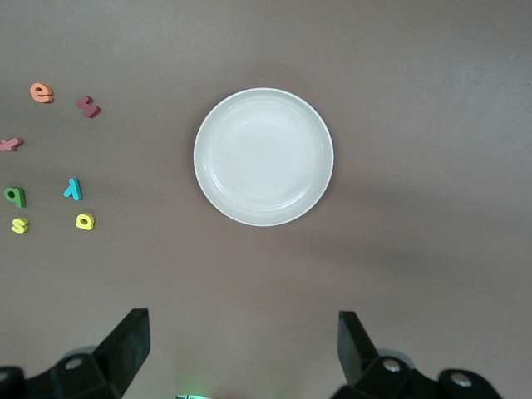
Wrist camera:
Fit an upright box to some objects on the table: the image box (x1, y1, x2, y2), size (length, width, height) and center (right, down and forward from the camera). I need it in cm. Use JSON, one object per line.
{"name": "white plate", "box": [194, 88, 333, 226], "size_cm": [19.5, 19.2, 2.0], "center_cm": [-0.3, -5.8, 47.3]}

